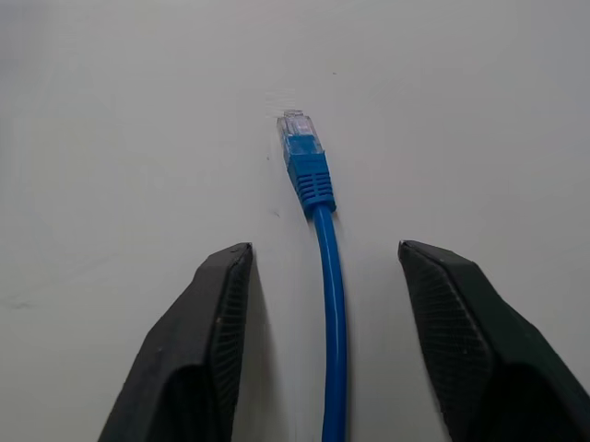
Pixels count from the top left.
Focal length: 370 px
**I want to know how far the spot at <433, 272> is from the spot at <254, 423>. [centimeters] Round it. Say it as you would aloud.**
five centimetres

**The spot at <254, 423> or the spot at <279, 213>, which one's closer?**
the spot at <254, 423>

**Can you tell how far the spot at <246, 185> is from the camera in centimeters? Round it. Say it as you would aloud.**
twelve centimetres

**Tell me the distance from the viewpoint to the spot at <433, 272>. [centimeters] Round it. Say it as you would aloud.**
eight centimetres

